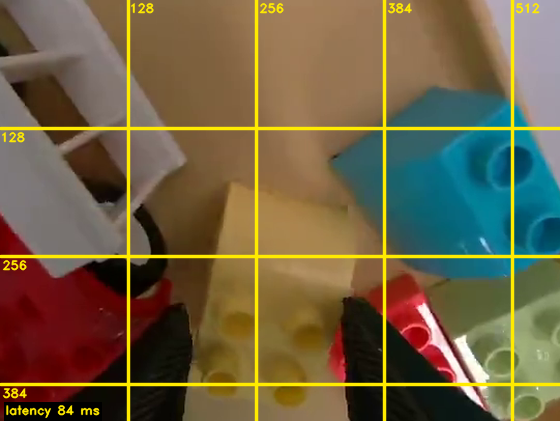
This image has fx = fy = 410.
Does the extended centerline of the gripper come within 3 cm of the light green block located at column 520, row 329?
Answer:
No.
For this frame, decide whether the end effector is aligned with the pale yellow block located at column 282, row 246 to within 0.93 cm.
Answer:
No.
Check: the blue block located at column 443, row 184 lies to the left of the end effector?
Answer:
No.
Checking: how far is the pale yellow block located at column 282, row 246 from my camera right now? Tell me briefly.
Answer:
The depth is 8.9 cm.
